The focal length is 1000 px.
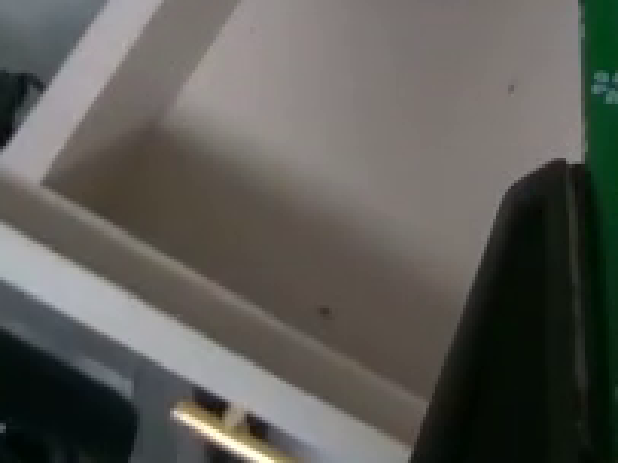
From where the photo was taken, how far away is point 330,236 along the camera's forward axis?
592mm

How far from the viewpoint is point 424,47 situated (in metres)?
0.600

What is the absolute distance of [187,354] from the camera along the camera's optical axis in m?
0.418

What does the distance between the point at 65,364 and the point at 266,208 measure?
0.245 metres

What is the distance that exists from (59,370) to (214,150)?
0.250 metres

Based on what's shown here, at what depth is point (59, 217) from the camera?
45.0 centimetres

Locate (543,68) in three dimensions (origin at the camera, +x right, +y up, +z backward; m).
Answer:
(0.143, 0.101, -0.600)

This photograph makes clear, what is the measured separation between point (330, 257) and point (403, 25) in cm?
14.5

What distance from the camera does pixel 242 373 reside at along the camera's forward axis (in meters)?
0.415

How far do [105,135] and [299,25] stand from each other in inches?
5.80

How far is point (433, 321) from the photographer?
587 millimetres

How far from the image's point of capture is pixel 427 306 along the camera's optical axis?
23.18 inches

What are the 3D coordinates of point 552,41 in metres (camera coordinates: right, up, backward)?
(0.149, 0.118, -0.600)

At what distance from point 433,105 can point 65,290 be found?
261mm

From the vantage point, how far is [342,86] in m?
0.598

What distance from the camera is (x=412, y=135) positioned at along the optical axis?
0.597 m

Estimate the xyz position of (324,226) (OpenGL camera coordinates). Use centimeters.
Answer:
(1.1, 0.3, -59.3)

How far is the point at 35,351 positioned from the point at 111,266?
13.62 inches
